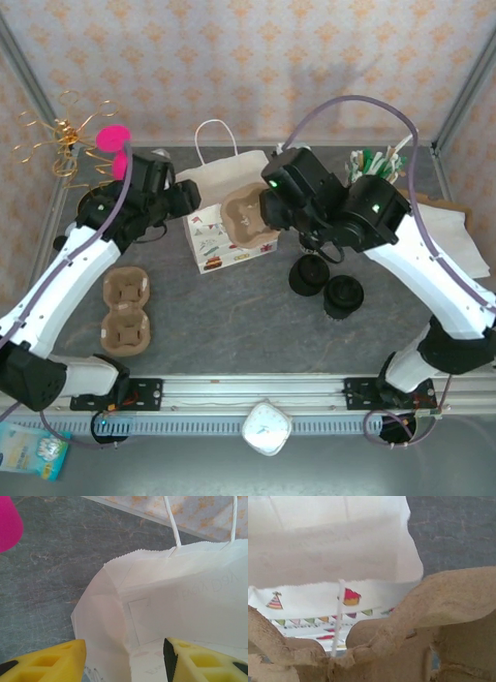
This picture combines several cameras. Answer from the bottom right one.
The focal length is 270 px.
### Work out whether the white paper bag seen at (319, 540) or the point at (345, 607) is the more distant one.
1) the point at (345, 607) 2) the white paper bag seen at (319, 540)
2)

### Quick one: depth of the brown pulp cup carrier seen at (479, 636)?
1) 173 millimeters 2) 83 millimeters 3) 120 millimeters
3)

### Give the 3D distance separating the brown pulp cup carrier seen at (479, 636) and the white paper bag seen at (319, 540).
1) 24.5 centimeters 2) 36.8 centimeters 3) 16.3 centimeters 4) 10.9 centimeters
1)

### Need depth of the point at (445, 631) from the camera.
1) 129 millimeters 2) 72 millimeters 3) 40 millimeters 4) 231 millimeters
1)

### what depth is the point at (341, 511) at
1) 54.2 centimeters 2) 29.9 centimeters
2)

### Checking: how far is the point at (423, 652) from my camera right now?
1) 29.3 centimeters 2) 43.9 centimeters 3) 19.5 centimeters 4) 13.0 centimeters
4)

